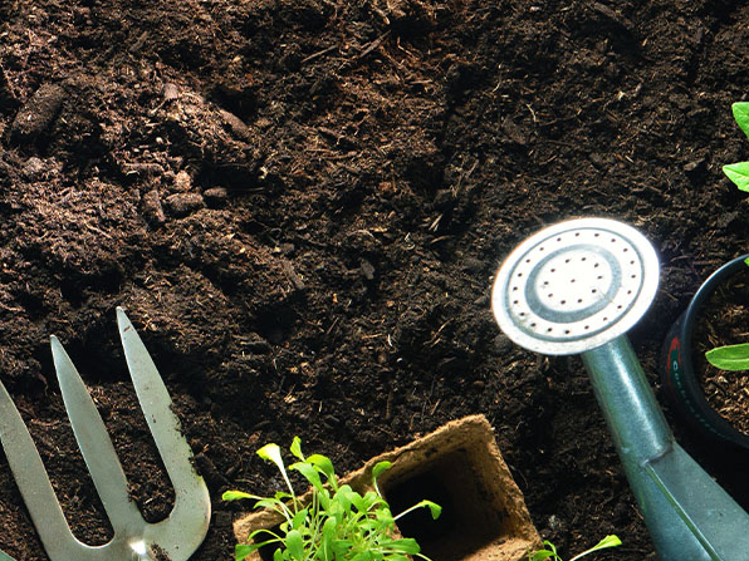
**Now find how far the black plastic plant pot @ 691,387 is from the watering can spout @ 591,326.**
8.8 cm

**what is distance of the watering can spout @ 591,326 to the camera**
52.7 cm

